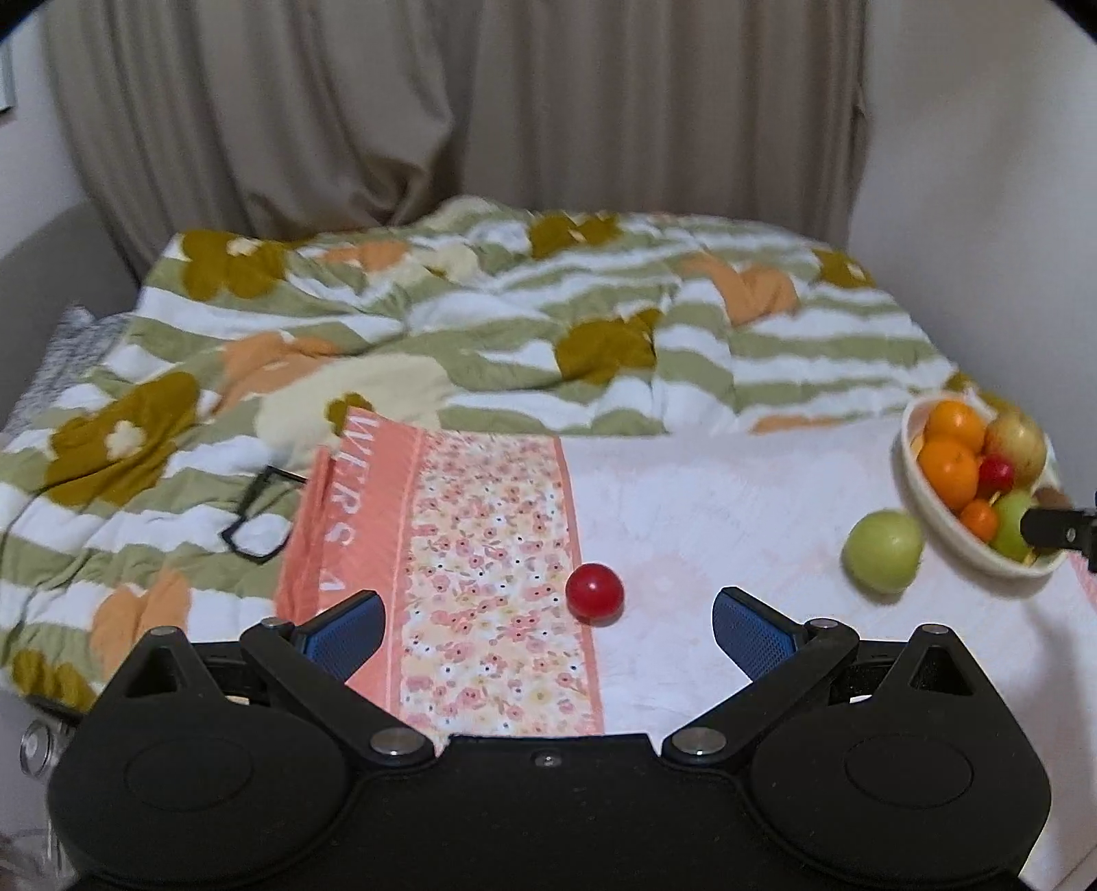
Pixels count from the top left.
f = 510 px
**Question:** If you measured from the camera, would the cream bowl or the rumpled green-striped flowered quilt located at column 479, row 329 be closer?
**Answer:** the cream bowl

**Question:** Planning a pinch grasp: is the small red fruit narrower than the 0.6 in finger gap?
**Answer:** no

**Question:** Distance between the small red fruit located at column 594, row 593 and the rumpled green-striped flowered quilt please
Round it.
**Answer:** 24 in

